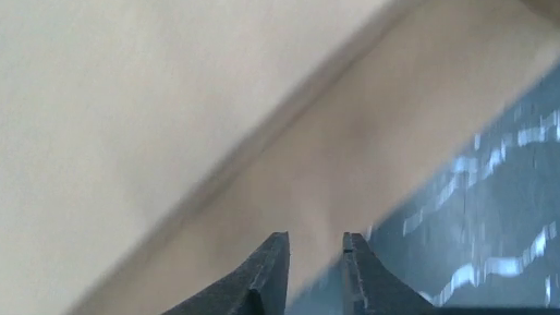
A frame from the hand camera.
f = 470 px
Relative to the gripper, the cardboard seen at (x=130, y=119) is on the left.
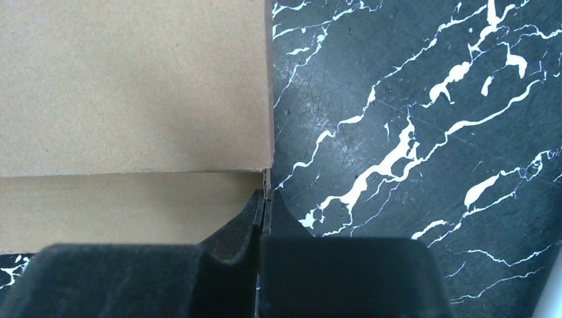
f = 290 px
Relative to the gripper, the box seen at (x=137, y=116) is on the left.
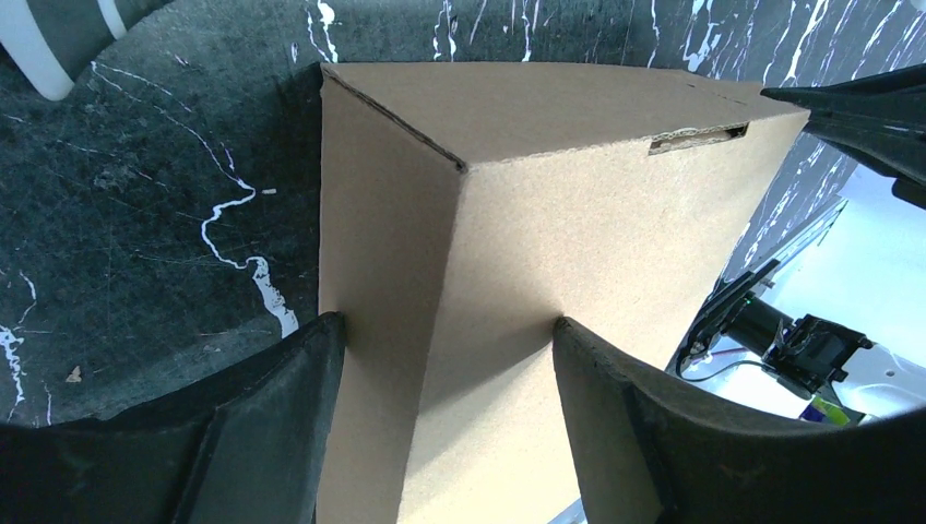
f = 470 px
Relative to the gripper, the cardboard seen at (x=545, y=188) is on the right.
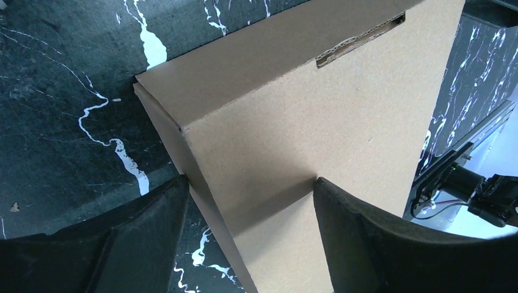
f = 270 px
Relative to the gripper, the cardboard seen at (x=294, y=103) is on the right.
